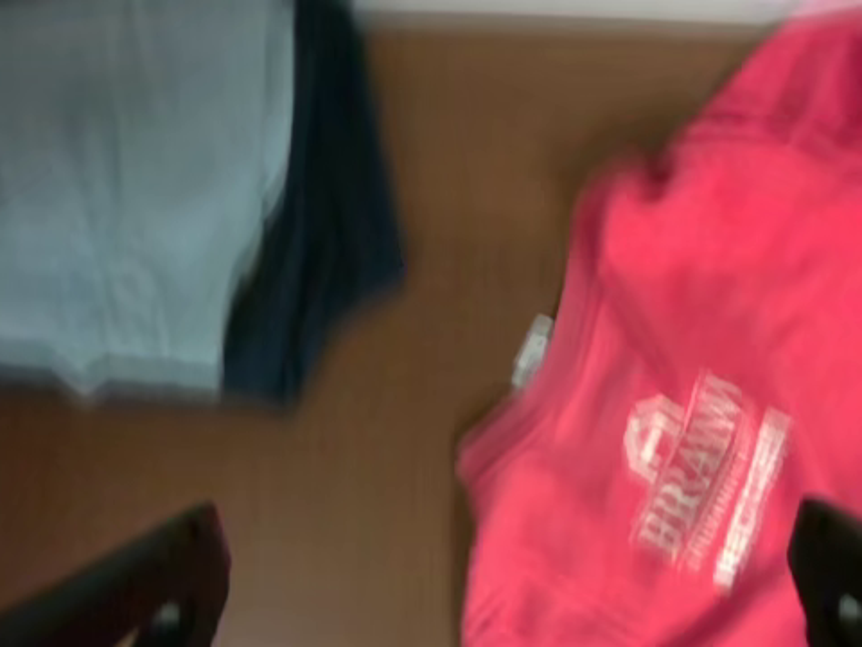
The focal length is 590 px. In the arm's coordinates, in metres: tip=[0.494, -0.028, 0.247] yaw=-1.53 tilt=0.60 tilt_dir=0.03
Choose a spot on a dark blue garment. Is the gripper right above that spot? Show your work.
Dark blue garment: pixel (329, 248)
Going straight down, the gripper lands at: (505, 440)
Gap right in the image ≈ -0.107 m
Gap up in the image ≈ 0.112 m
Image right, in the arm's axes = (cos(yaw), sin(yaw)) = (cos(-1.53), sin(-1.53)) = (0.041, -0.999)
Image up, in the arm's axes = (-sin(yaw), cos(yaw)) = (0.999, 0.041)
Move = gap right × image right + gap up × image up = -0.107 × (0.041, -0.999) + 0.112 × (0.999, 0.041) = (0.108, 0.111) m
New position = tip + move = (0.494, -0.028) + (0.108, 0.111) = (0.602, 0.083) m
Distance to move = √(0.108² + 0.111²) = 0.155 m
Lined up (within 0.02 m)? 0.155 ≥ 0.02, so no
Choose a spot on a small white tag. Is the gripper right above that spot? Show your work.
Small white tag: pixel (530, 358)
Going straight down, the gripper lands at: (505, 440)
Gap right in the image ≈ 0.015 m
Gap up in the image ≈ 0.050 m
Image right, in the arm's axes = (cos(yaw), sin(yaw)) = (cos(-1.53), sin(-1.53)) = (0.041, -0.999)
Image up, in the arm's axes = (-sin(yaw), cos(yaw)) = (0.999, 0.041)
Move = gap right × image right + gap up × image up = 0.015 × (0.041, -0.999) + 0.050 × (0.999, 0.041) = (0.051, -0.013) m
New position = tip + move = (0.494, -0.028) + (0.051, -0.013) = (0.545, -0.041) m
Distance to move = √(0.051² + (-0.013)²) = 0.053 m
Lined up (within 0.02 m)? 0.053 ≥ 0.02, so no
